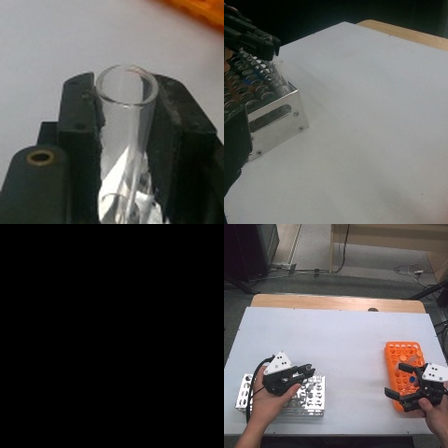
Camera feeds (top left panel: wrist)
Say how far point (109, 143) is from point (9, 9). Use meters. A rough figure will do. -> Estimated: 0.28m.
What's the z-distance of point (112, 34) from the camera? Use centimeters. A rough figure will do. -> About 33cm from the camera.
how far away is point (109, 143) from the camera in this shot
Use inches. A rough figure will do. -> About 4in.
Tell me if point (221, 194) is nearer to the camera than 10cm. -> Yes
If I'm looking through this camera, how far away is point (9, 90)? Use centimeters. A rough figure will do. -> Close to 26cm.
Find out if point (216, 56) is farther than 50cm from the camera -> No
